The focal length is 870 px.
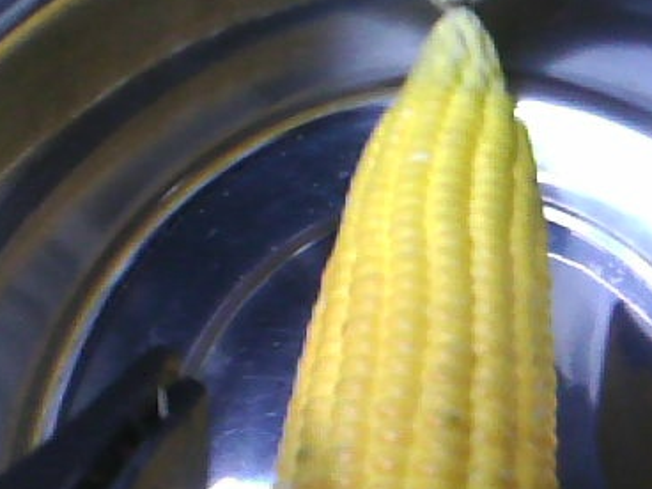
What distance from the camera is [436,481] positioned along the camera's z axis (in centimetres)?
14.0

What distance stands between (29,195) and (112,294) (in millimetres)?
37

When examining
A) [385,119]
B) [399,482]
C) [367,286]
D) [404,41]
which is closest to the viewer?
[399,482]

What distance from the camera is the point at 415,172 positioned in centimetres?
17.2

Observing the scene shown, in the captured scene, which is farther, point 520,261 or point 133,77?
point 133,77

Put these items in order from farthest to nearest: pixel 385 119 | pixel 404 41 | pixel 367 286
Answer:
pixel 404 41, pixel 385 119, pixel 367 286

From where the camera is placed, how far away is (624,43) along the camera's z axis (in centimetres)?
19.6

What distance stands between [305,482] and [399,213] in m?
0.052

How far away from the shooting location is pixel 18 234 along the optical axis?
200 mm

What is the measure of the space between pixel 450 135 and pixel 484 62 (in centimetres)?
2.5

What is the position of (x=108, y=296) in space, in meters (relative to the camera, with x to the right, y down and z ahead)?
(-0.054, 0.013, 0.224)

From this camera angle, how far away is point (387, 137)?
185 millimetres

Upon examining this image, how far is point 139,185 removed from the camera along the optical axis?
0.218 m

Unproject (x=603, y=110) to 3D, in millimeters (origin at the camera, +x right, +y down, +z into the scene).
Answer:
(69, -33, 212)

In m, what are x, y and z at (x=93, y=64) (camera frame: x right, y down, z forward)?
(-0.050, -0.039, 0.190)

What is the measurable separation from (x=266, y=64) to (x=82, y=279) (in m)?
0.069

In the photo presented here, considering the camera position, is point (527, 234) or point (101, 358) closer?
point (527, 234)

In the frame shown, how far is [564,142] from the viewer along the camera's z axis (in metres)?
0.219

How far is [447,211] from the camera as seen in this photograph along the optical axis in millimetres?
166

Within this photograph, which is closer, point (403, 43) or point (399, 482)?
point (399, 482)

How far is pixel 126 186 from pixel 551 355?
0.110m

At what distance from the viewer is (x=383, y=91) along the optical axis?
225 millimetres

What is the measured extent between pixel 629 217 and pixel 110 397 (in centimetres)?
15.2
